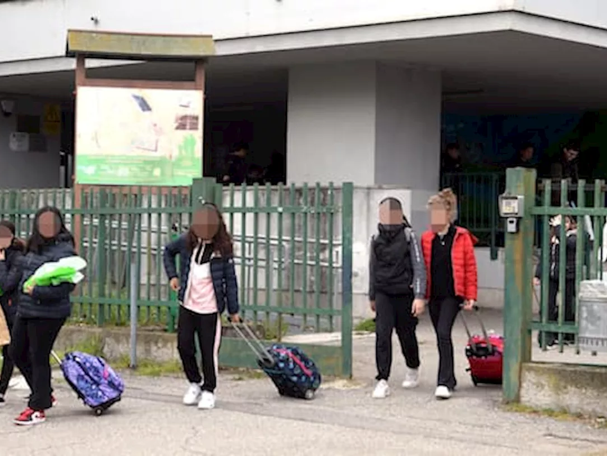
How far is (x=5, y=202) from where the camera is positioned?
41.0ft

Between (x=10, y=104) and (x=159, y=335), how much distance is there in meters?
11.9

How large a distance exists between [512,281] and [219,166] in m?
16.8

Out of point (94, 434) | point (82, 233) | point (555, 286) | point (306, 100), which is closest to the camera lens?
point (94, 434)

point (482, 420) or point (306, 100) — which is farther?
point (306, 100)

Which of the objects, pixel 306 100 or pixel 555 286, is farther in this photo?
pixel 306 100

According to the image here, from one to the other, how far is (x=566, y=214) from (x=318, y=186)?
8.86ft

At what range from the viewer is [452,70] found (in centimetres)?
1693

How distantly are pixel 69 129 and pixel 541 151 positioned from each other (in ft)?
36.5

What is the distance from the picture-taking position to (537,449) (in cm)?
744

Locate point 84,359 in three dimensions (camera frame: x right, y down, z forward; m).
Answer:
(-1.76, 1.05, 8.77)

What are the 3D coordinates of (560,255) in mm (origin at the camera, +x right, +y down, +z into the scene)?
(2019, 216, 8625)

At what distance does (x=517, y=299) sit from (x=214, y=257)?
2.44 m

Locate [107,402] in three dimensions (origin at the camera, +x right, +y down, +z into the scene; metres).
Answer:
(-1.55, 1.38, 8.61)

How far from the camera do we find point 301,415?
339 inches

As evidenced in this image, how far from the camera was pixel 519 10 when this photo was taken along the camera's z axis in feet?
42.8

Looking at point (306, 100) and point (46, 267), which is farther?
point (306, 100)

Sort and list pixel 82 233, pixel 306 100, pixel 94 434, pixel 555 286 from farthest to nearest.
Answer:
pixel 306 100 → pixel 82 233 → pixel 555 286 → pixel 94 434

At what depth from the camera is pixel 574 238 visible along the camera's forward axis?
33.7 feet

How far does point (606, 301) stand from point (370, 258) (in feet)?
7.31

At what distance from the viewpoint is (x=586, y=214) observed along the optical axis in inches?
329

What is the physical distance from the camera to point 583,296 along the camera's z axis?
808 centimetres

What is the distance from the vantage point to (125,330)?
36.6 feet
